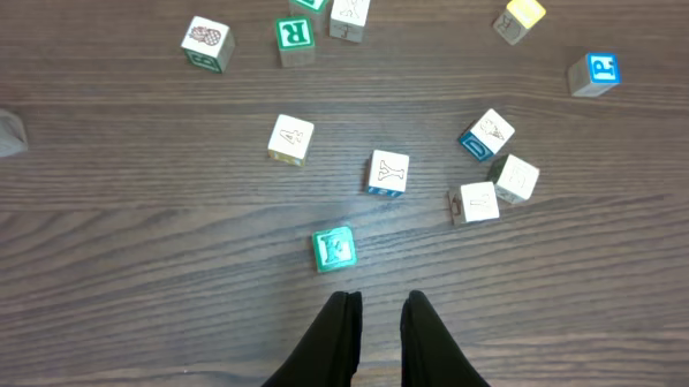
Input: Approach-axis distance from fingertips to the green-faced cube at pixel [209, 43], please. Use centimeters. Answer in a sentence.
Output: Ignoring sideways offset, the green-faced cube at pixel [209, 43] is ahead of the fingertips along the gripper's axis by 25.1 cm.
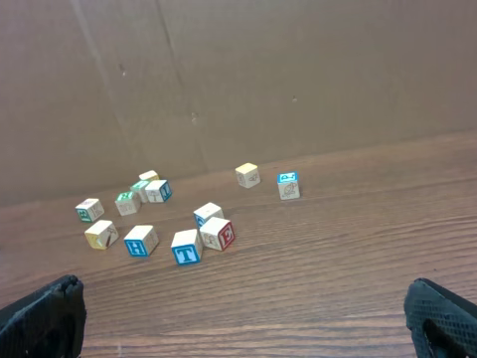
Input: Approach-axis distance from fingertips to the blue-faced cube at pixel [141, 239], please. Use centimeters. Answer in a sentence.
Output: Ignoring sideways offset, the blue-faced cube at pixel [141, 239] is ahead of the fingertips along the gripper's axis by 28.1 cm.
